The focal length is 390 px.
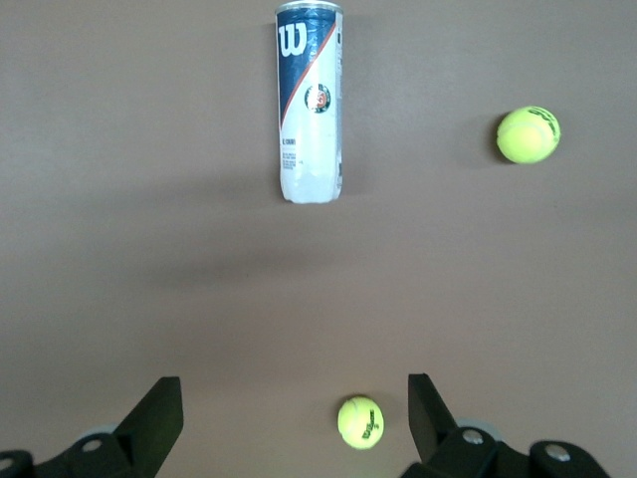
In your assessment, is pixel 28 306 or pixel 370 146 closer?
pixel 370 146

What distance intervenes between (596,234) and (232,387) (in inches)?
22.64

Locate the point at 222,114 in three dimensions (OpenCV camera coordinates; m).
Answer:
(-0.124, -0.160, 0.486)

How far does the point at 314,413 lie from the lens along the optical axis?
60.6cm

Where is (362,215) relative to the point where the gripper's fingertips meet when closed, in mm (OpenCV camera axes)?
(68, -94, 359)

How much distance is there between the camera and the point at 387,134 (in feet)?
1.624

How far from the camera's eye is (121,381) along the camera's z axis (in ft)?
1.925

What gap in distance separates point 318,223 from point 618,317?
0.468 metres

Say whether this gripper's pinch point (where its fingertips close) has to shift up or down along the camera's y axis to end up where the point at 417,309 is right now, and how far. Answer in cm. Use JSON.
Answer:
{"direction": "down", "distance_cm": 4.0}

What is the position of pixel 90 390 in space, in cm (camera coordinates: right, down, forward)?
(-35.7, 23.2, 59.0)

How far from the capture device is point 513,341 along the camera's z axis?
1.890ft

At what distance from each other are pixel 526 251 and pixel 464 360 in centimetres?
18.8

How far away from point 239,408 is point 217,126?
0.424 m

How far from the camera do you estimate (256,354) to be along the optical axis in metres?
0.577

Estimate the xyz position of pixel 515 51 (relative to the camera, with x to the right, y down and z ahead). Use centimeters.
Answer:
(23.9, -23.3, 46.9)

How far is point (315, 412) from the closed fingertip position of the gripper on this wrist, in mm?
490

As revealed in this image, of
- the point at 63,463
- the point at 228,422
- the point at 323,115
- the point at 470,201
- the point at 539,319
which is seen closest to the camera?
the point at 63,463

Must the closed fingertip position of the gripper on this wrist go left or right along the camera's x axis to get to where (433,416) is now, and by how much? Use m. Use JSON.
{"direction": "right", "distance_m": 0.045}

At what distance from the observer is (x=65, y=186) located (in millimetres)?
507

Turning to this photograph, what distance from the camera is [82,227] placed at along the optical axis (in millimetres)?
522

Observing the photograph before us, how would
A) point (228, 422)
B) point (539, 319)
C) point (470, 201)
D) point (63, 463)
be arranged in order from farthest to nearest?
point (228, 422)
point (539, 319)
point (470, 201)
point (63, 463)

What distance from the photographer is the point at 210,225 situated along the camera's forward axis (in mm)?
523

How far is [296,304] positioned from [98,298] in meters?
0.285

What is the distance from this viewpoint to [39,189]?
50.7 centimetres

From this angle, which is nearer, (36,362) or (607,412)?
(36,362)

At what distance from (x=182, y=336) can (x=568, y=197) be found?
0.579 metres

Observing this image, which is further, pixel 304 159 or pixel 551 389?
pixel 551 389
